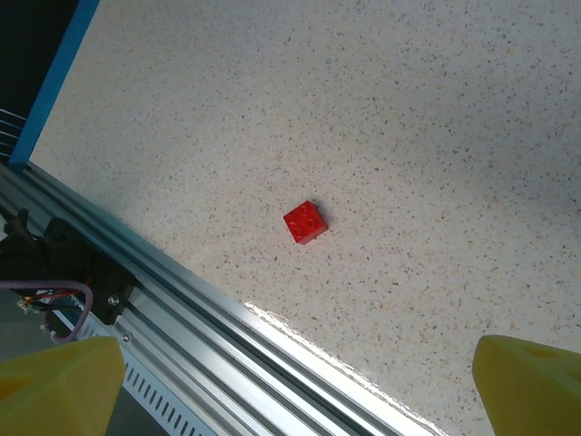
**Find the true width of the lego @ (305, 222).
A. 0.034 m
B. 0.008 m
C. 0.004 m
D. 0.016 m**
A

